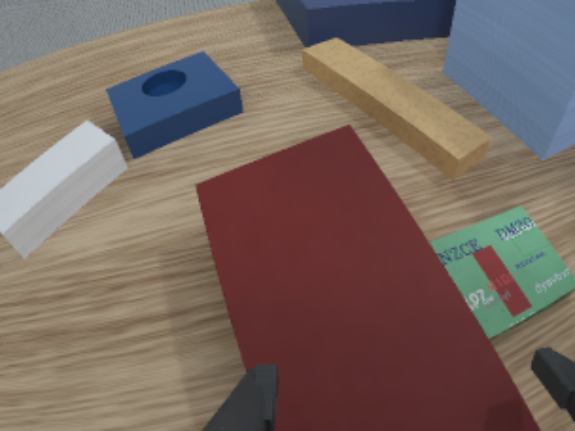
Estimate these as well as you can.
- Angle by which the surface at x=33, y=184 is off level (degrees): 0 deg
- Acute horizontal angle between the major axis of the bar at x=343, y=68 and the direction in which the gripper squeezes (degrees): 54 deg
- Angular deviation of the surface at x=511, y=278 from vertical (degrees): 90 deg
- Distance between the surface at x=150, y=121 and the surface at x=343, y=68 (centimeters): 13.7 cm
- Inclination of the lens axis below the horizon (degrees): 52 deg
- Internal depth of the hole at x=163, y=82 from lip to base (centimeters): 1.0 cm
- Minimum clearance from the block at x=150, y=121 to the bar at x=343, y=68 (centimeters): 6.5 cm
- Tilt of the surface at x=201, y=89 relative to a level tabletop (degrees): 0 deg
